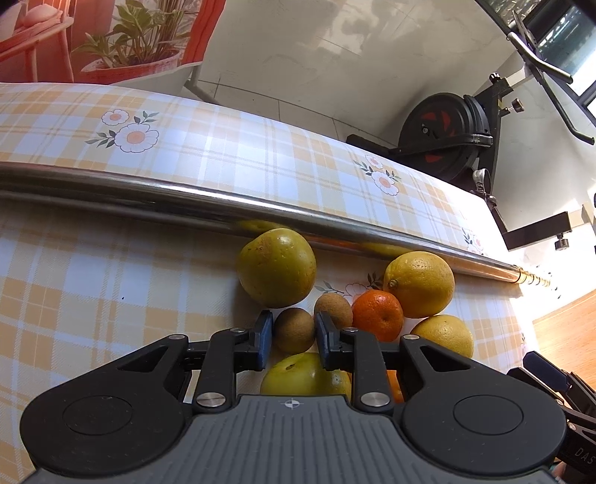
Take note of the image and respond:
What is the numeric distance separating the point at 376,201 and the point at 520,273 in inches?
11.81

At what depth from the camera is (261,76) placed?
42.30 inches

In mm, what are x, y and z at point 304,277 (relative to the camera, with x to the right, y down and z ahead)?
(6, 14, 157)

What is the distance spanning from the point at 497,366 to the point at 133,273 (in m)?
0.386

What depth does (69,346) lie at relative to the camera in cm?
11.2

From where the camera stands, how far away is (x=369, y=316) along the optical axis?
0.177m

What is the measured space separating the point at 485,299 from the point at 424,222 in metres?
0.136

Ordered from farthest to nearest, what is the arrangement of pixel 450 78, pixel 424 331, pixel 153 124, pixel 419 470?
pixel 450 78 → pixel 153 124 → pixel 424 331 → pixel 419 470

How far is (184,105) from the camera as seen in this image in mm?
242

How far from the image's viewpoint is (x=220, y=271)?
0.176 metres

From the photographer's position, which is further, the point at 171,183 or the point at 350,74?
the point at 350,74

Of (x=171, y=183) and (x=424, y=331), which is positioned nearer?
(x=171, y=183)

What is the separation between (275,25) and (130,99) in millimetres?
998

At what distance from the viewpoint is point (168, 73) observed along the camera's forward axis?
28.55 inches

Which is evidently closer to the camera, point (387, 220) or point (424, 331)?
point (424, 331)

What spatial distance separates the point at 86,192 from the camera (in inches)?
5.35

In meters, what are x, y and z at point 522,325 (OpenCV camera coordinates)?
(0.371, 0.119, 0.326)

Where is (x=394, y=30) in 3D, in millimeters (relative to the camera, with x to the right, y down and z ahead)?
(442, -969, 866)

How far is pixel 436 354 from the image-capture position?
0.267 ft

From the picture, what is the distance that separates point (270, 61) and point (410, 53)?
0.645 metres

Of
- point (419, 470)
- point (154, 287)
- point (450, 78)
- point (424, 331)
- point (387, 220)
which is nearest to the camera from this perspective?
point (419, 470)

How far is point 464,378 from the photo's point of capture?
61 millimetres

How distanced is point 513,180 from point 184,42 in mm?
1381
